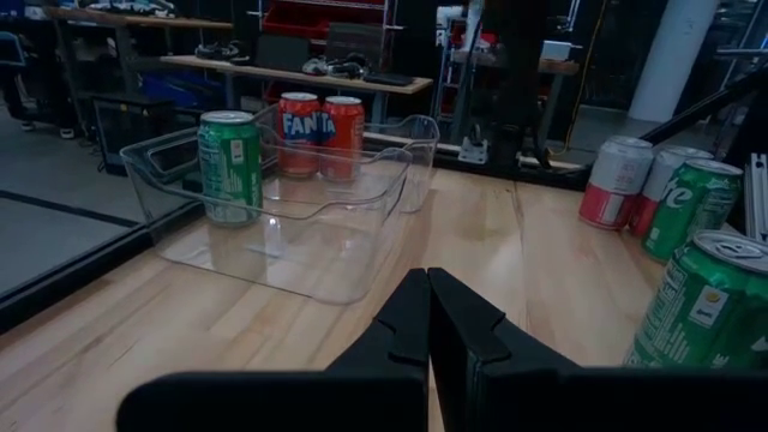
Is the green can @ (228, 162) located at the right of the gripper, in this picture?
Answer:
no
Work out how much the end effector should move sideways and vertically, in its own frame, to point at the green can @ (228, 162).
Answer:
left 18.1 cm; down 2.8 cm
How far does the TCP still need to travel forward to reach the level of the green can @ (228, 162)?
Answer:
~31.4 cm
